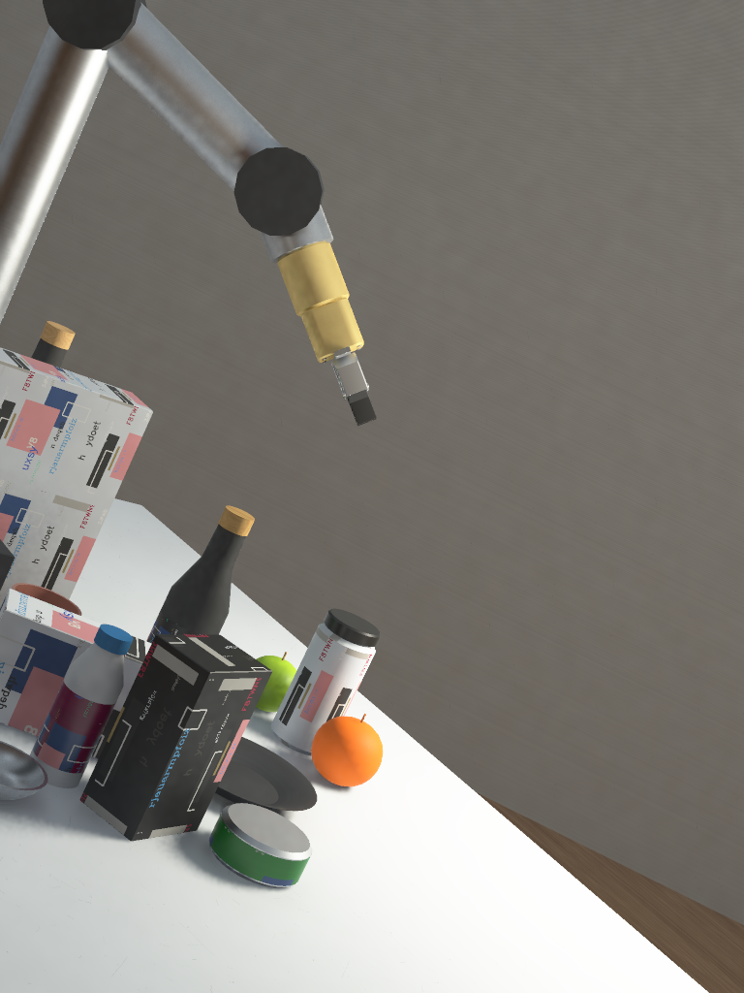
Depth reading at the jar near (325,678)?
Around 1.73 meters.

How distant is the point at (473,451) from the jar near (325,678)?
Around 2.24 meters.

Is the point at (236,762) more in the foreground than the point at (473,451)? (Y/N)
Y.

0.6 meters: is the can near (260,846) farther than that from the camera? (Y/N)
Y.

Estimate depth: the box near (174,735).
Around 1.36 meters.

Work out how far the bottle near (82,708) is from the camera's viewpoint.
Around 1.39 meters.

